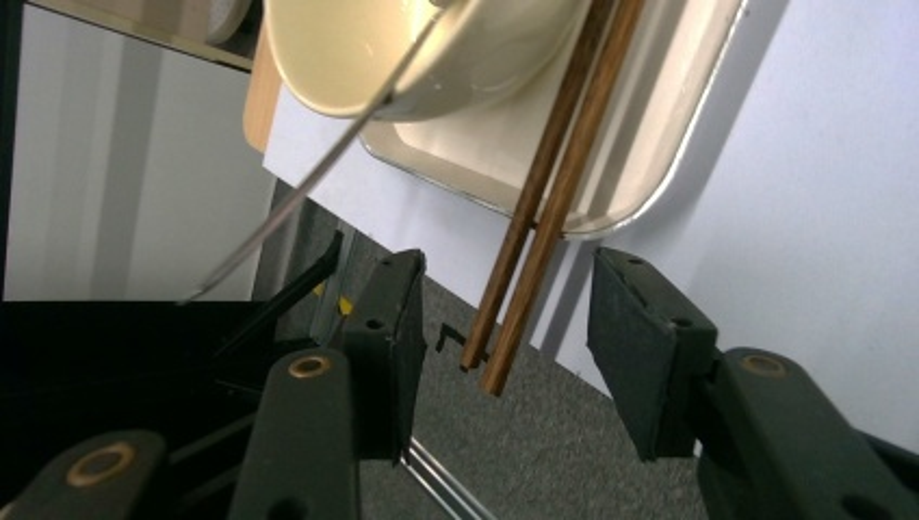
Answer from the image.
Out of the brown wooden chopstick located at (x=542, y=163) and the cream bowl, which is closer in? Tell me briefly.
Going with the brown wooden chopstick.
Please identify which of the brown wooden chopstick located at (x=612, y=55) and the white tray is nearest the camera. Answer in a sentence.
The brown wooden chopstick is nearer.
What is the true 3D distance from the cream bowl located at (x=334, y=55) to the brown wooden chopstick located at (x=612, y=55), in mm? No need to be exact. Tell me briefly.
roughly 101 millimeters
